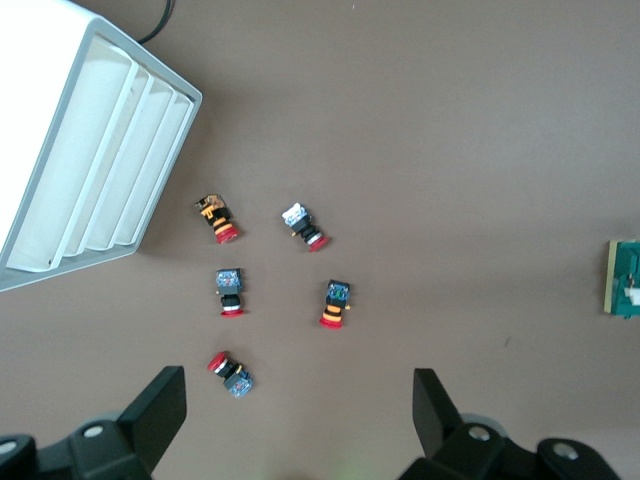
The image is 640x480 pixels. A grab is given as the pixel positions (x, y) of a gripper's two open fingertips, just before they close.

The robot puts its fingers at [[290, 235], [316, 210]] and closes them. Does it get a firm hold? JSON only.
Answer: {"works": true}

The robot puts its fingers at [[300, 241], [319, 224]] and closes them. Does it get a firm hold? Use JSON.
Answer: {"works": true}

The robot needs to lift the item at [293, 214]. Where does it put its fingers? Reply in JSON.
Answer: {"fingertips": [[292, 237], [318, 218]]}

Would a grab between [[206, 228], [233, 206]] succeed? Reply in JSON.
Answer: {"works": true}

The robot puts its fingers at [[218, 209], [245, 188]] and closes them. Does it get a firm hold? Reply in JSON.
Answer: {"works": false, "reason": "finger_hits_object"}

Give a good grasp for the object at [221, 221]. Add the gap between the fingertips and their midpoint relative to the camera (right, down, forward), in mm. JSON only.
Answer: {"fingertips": [[206, 226], [233, 209]], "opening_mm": 54, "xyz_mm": [-171, -44, 642]}

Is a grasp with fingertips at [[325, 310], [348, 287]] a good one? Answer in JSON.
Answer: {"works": false, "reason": "too_narrow"}

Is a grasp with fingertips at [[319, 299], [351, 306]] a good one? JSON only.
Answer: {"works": true}

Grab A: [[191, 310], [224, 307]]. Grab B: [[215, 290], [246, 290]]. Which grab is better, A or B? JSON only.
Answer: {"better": "B", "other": "finger_hits_object"}

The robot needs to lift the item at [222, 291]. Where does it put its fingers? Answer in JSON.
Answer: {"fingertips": [[214, 291], [248, 291]]}

